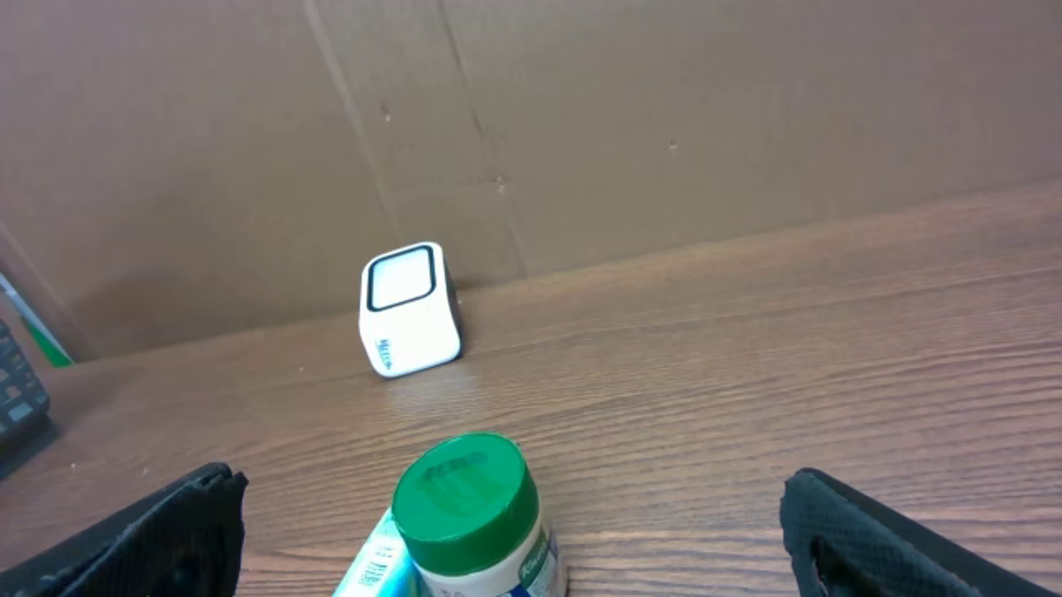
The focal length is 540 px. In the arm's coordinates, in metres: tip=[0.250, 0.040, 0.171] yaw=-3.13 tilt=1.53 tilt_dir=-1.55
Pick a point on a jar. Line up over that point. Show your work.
Jar: at (470, 521)
Going straight down, the gripper lands: below the image
Gap right in the image ≈ -0.054 m
Gap up in the image ≈ 0.092 m
Image right, in the arm's axes = (cos(yaw), sin(yaw)) = (cos(-3.13), sin(-3.13)) = (-1.000, -0.012)
Image up, in the arm's axes = (-sin(yaw), cos(yaw)) = (0.012, -1.000)
Move = gap right · image right + gap up · image up = -0.054 · (-1.000, -0.012) + 0.092 · (0.012, -1.000) = (0.055, -0.091) m
New position = tip + move = (0.250, 0.040) + (0.055, -0.091) = (0.305, -0.051) m
Length of the move = √(0.055² + (-0.091)²) = 0.106 m
Lined up to begin with (within 0.02 m)? 0.106 ≥ 0.02, so no
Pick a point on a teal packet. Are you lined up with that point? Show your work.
Teal packet: at (385, 561)
Going straight down, the gripper lands: below the image
Gap right in the image ≈ -0.112 m
Gap up in the image ≈ 0.108 m
Image right, in the arm's axes = (cos(yaw), sin(yaw)) = (cos(-3.13), sin(-3.13)) = (-1.000, -0.012)
Image up, in the arm's axes = (-sin(yaw), cos(yaw)) = (0.012, -1.000)
Move = gap right · image right + gap up · image up = -0.112 · (-1.000, -0.012) + 0.108 · (0.012, -1.000) = (0.113, -0.107) m
New position = tip + move = (0.250, 0.040) + (0.113, -0.107) = (0.363, -0.067) m
Length of the move = √(0.113² + (-0.107)²) = 0.156 m
Lined up (within 0.02 m)? 0.156 ≥ 0.02, so no
